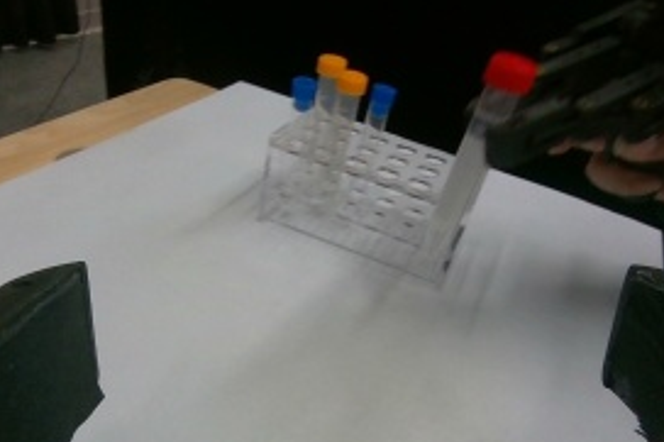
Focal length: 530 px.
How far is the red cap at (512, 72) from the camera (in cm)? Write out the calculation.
Actual span ≈ 2.1 cm
Opposite edges: (489, 65), (533, 79)
Span in pixels = sqrt((533 - 489)^2 + (79 - 65)^2) = 46 px
Distance = focal length * actual span / span in pixels = 530 * 2.1 / 46 = 24.2 cm
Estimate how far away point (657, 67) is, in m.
0.251
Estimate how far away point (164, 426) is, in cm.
27.2
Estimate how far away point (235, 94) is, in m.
0.639
